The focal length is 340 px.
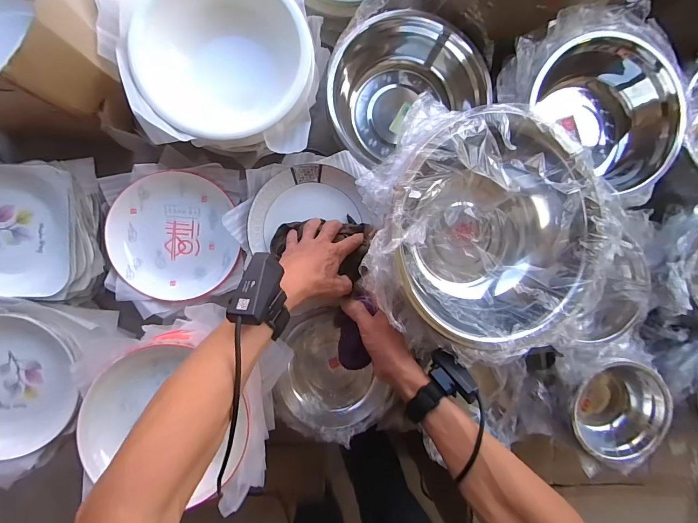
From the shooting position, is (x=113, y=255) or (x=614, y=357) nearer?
(x=113, y=255)

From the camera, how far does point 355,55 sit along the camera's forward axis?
1.748 feet

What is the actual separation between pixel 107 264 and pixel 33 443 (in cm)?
26.5

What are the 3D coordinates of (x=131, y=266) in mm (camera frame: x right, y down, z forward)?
(-343, 7, 540)

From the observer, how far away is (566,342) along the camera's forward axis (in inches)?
21.63

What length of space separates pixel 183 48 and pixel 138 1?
7.1 centimetres

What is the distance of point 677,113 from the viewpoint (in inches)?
21.10

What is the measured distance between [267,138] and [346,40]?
19.8 centimetres

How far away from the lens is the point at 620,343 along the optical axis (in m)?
0.584

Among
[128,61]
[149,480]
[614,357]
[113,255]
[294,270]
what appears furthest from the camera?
[614,357]

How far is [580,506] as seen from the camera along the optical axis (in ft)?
3.359

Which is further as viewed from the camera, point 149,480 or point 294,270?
point 294,270

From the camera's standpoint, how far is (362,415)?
627mm

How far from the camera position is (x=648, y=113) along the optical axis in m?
0.553

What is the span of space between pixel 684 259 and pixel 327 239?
1.912 ft

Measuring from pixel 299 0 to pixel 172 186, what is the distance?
33.5 centimetres

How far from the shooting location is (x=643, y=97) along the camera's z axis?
55.6 cm

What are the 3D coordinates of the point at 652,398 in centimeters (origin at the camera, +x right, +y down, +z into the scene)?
(51.5, 23.4, 58.3)

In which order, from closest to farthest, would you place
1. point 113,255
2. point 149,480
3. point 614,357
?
point 149,480
point 113,255
point 614,357

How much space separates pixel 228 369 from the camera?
0.994ft

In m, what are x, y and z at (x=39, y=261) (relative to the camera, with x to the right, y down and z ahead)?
(-0.451, 0.000, 0.500)

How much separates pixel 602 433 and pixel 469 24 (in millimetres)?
736

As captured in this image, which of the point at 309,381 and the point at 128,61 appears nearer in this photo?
the point at 128,61
